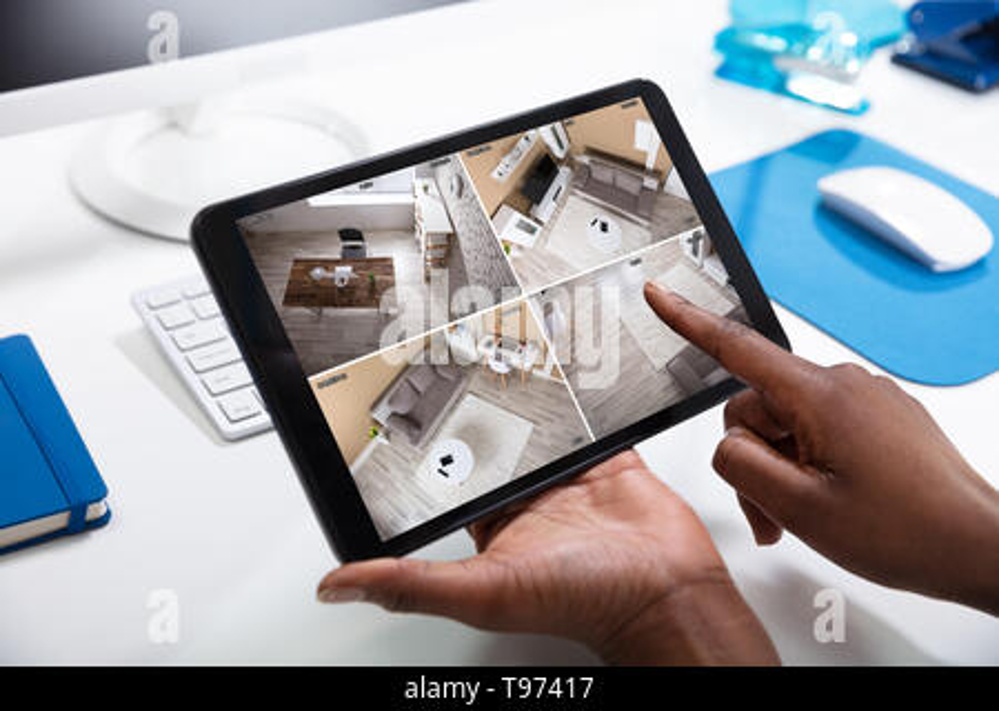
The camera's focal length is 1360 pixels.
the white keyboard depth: 726 millimeters
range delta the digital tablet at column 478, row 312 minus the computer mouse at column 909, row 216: -191 millimeters
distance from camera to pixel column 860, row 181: 880 millimeters
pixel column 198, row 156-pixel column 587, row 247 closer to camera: pixel column 587, row 247
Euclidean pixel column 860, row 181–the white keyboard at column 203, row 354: 435 millimeters
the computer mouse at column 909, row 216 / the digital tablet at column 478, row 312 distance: 334 millimeters
